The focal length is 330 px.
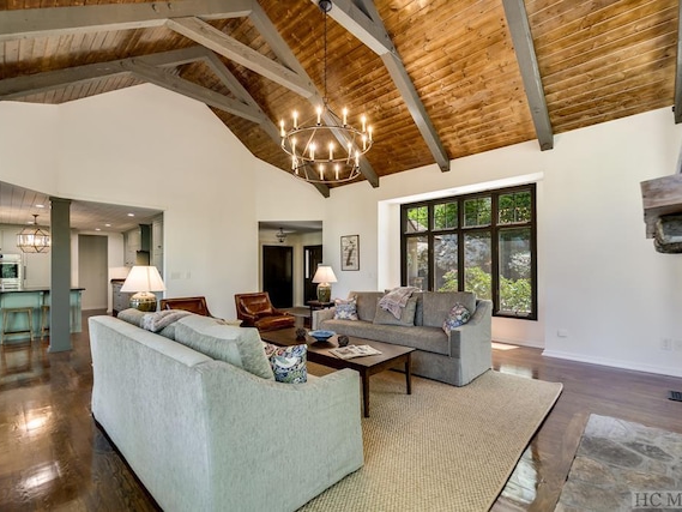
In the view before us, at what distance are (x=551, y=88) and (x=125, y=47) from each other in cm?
568

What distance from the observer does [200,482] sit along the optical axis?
139 centimetres

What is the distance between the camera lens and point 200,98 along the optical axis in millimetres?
5527

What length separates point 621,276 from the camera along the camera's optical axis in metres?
4.39

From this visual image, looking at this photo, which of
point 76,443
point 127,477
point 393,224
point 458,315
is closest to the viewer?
point 127,477

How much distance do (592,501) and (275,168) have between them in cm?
713

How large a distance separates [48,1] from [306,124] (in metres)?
3.96

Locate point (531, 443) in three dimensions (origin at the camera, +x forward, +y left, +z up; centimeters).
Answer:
(247, -140, -138)

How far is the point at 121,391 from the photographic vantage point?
2110 mm

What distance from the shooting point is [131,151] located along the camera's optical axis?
5.52 m

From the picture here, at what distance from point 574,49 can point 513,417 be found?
159 inches

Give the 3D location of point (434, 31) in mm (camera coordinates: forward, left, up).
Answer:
(4018, -1126, 2722)

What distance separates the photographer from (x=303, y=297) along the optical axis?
32.6 ft

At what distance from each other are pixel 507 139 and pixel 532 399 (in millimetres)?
3835

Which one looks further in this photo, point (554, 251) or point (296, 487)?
point (554, 251)

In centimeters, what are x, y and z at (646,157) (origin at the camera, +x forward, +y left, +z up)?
(423, -378, 122)

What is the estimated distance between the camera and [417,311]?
176 inches

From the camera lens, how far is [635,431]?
2559mm

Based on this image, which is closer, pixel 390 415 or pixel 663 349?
pixel 390 415

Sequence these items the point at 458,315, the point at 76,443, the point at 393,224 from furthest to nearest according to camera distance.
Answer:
the point at 393,224
the point at 458,315
the point at 76,443

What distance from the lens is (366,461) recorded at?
7.14ft

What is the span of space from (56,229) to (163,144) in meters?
2.25

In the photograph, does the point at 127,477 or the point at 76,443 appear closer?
the point at 127,477
